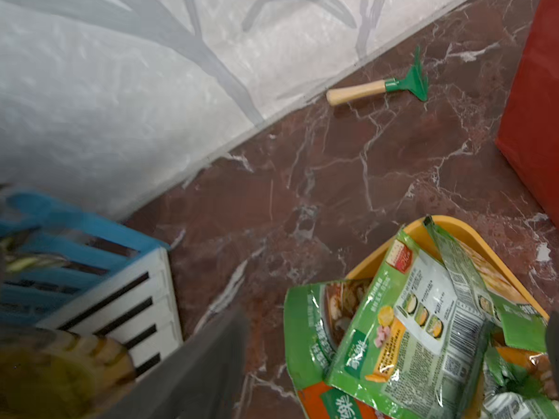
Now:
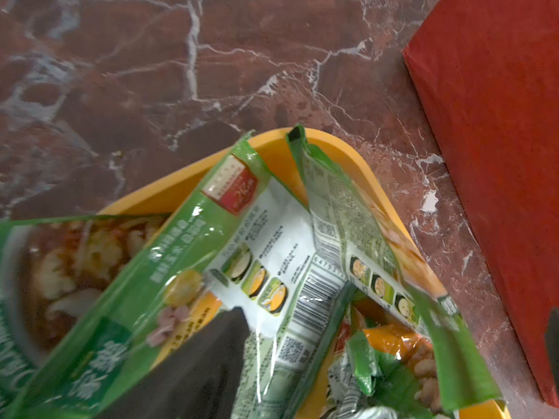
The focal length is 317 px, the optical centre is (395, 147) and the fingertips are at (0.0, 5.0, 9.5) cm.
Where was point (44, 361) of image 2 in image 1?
[338, 349]
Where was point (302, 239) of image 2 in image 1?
[446, 289]
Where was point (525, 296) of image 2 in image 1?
out of view
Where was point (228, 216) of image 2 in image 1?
[400, 274]
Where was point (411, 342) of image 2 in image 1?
[535, 358]
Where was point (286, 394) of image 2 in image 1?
[455, 399]
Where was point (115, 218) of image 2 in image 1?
[350, 281]
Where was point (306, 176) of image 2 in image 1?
[438, 245]
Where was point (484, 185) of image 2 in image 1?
out of view
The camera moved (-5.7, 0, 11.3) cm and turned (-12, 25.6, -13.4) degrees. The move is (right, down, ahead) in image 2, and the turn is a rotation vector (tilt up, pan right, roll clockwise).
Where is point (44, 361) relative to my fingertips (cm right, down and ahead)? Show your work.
Match in image 1: (338, 349)
Lens distortion: small, but non-square pixels can throw off triangulation
Depth by eye ≈ 11.5 cm
Right of the camera ≈ -12.8 cm
Down from the camera ≈ 7.3 cm
From the fingertips = (right, down, depth) - fingertips = (-12.8, 7.3, 11.5) - (0.0, 5.0, 9.5) = (-12.8, 2.3, 2.0) cm
Would the fingertips close on that exact spot? no
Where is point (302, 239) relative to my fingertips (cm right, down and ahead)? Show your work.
Match in image 1: (446, 289)
Lens distortion: small, but non-square pixels can throw off triangulation
Depth by eye ≈ 20.9 cm
Right of the camera ≈ -6.1 cm
Down from the camera ≈ 5.7 cm
From the fingertips = (right, down, depth) - fingertips = (-6.1, 5.7, 20.9) - (0.0, 5.0, 9.5) = (-6.1, 0.7, 11.4) cm
Would the fingertips close on that exact spot? no
